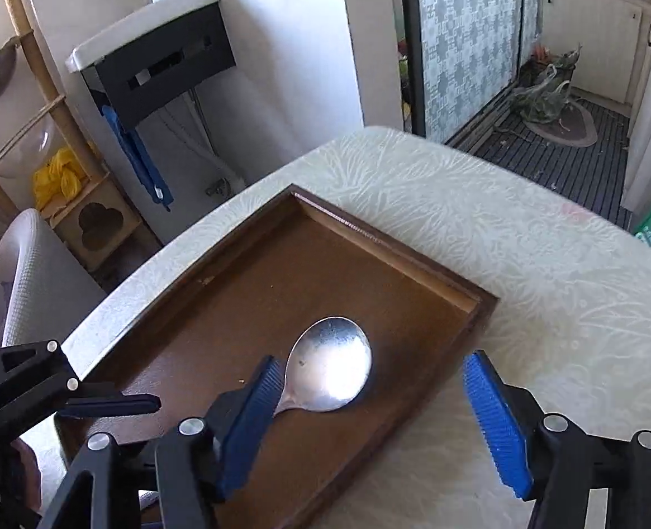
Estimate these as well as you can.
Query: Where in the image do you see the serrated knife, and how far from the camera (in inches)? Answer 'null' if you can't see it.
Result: null
Query: Distance of the spoon bowl from the lens? Answer 'null' if you can't see it.
Result: Depth: 6.6 inches.
Query: depth of the tray at (419,270)
Answer 'null' if you can't see it.
Result: 7.8 inches or so.
